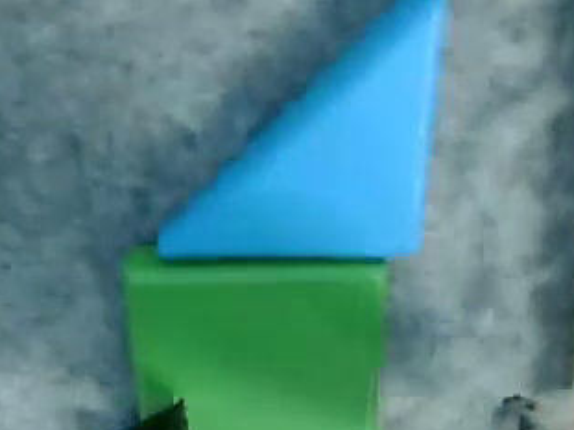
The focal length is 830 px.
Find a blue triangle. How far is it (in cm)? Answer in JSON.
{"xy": [331, 183], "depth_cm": 10.4}
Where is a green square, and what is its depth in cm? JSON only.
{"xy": [268, 349], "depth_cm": 11.7}
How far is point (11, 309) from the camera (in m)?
0.125
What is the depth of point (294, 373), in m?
0.119
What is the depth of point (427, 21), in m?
0.094
